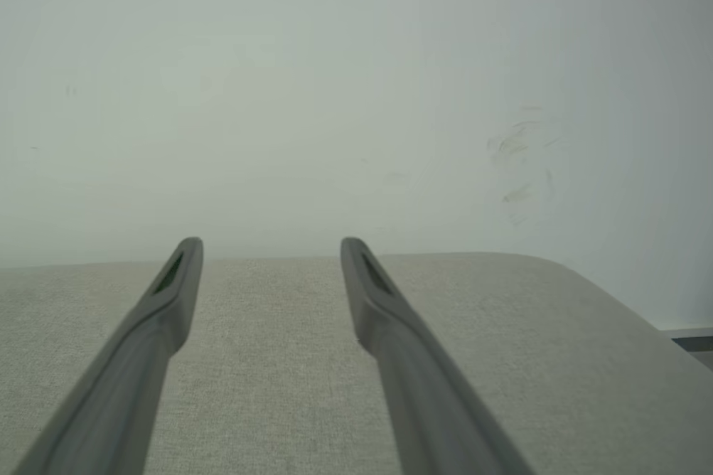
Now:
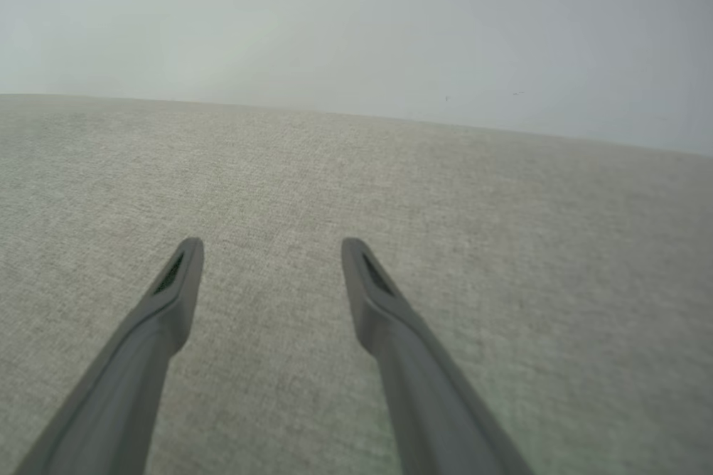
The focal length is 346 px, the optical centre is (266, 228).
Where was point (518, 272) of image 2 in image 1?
[244, 340]
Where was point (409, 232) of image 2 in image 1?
[206, 332]
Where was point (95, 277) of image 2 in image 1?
[62, 385]
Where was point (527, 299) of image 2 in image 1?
[243, 350]
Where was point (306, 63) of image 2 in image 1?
[172, 222]
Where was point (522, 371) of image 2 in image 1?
[232, 376]
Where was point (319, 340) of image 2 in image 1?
[163, 384]
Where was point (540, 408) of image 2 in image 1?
[234, 386]
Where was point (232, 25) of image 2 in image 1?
[116, 202]
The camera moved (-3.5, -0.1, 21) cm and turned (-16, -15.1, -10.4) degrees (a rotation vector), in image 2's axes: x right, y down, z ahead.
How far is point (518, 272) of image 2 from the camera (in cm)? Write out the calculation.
Same point in image 1: (244, 340)
Lens distortion: small
With the camera's turn undone = (244, 340) rotated by (16, 15.1, 10.4) degrees = (324, 243)
Parallax in x = 324 − 518 = -194 px
Pixels from centre = 324 − 266 = 58 px
Depth = (focal length × move right − pixels from centre × move ahead) / parallax = (346 × (-3.5) − 58 × 21) / (-194) = (-1211 − 1218) / (-194) = -2429 / (-194) = 12.5 cm
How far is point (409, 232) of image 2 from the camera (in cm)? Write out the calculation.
Same point in image 1: (206, 332)
Lens distortion: small
With the camera's turn undone = (206, 332) rotated by (16, 15.1, 10.4) degrees = (290, 228)
Parallax in x = 290 − 409 = -119 px
Pixels from centre = 290 − 266 = 24 px
Depth = (focal length × move right − pixels from centre × move ahead) / parallax = (346 × (-3.5) − 24 × 21) / (-119) = (-1211 − 504) / (-119) = -1715 / (-119) = 14.4 cm
